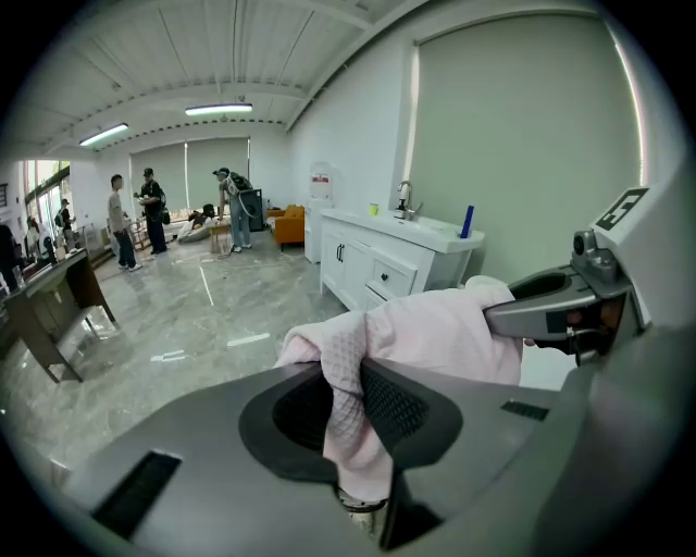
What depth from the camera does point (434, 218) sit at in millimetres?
1118

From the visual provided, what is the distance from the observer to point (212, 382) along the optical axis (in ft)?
2.23

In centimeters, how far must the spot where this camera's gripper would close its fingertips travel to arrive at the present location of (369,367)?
2.2

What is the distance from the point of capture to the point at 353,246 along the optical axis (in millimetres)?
970

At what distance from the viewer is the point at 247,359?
870mm

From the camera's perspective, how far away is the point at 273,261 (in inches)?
86.76

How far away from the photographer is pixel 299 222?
2509 millimetres

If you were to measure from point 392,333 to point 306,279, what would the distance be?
180.7cm

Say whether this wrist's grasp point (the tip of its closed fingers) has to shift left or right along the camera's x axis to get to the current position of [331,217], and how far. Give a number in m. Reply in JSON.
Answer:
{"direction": "left", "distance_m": 0.127}

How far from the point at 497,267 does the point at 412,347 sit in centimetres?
111.2

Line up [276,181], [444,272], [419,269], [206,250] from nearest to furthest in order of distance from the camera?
[419,269] → [444,272] → [206,250] → [276,181]

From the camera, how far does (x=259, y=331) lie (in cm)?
109.0

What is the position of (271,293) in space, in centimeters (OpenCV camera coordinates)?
(-75.2, 14.3, 152.7)

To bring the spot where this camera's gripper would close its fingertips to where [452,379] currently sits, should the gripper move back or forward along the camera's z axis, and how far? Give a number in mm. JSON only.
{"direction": "back", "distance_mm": 47}

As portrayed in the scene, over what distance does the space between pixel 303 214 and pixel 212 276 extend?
184.4 centimetres

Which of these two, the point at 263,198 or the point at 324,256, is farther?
the point at 263,198

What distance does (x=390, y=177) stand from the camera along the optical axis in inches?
47.09

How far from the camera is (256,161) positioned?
346.3 centimetres

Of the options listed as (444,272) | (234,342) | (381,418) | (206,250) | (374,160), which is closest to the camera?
(381,418)

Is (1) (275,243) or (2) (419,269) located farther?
(1) (275,243)

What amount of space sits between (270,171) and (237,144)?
118.1 cm

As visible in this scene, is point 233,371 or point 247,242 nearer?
point 233,371

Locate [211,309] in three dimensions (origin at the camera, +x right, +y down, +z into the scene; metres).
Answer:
(-1.212, 0.275, 1.204)

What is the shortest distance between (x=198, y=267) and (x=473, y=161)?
3187 mm

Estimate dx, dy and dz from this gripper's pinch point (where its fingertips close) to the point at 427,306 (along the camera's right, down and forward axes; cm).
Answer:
(6.1, -3.0, 2.2)

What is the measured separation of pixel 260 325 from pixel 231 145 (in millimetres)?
4857

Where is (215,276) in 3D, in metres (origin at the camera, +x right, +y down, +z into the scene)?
(-1.617, -0.022, 1.700)
